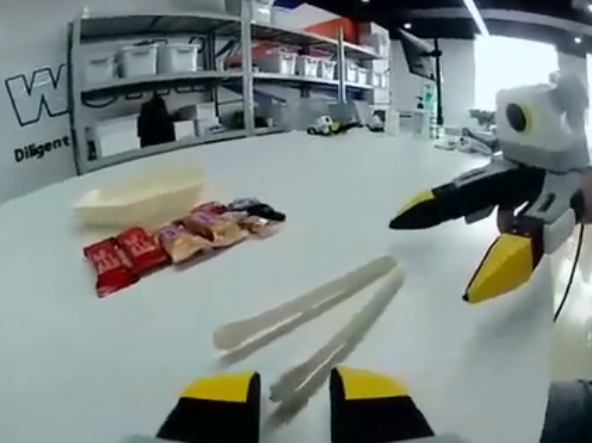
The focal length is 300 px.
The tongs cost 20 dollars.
Depth estimate for the food packets at pixel (174,244), please. Tell me briefly.
I'd say 0.25 meters.
How far is the point at (91,128) from where the picture was taken? Tell me briefly.
Somewhere near 2.16 meters.
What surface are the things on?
A white tabletop.
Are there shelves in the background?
Yes, with bins on them.
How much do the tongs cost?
The tongs cost 20 dollars.
distance from camera to the point at (393,348)? Tell me briefly.
That's 0.15 meters.
Work out how far the point at (91,128) is from the food packets at pixel (174,244). Tell me briefly.
Best guess: 2.76 meters.
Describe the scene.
A row of small wrapped snacks lies beside a pale, shallow tray, with a pair of light-coloured tongs nearer the camera. A robotic gripper with black and yellow fingers reaches in from the right, and similar yellow-tipped fingers show at the bottom edge. Metal shelves holding bins stand against the wall behind.
